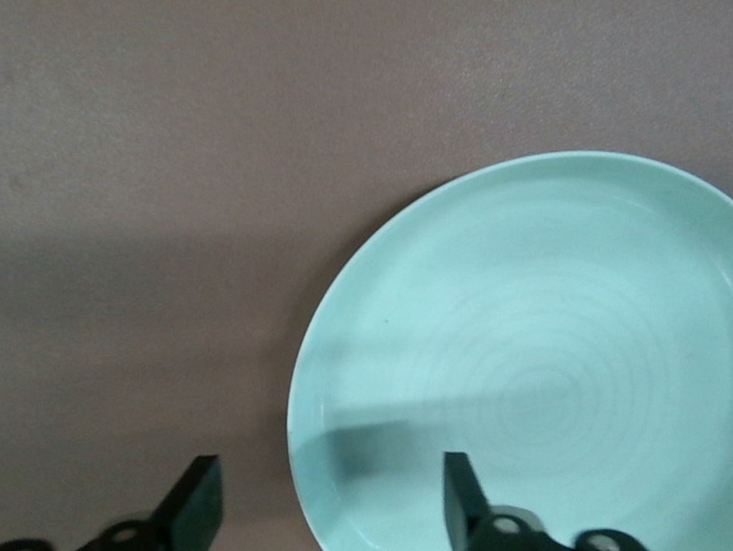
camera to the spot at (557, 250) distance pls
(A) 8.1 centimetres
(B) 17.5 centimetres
(B) 17.5 centimetres
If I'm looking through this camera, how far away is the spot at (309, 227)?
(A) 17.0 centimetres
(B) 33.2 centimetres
(A) 17.0 centimetres
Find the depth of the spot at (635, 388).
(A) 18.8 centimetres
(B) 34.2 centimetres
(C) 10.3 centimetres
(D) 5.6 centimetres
(A) 18.8 centimetres
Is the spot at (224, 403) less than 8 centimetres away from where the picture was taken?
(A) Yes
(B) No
(B) No
